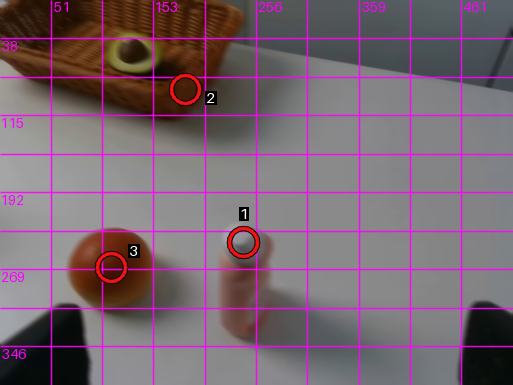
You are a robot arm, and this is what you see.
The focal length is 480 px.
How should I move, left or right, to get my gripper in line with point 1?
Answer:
Left.
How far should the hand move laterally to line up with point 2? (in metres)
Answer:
Left by 0.078 metres.
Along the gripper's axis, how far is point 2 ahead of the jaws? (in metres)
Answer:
0.427 metres.
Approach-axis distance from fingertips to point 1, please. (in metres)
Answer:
0.176 metres.
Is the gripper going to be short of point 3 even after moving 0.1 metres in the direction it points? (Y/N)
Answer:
Y.
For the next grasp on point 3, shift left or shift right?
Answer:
Left.
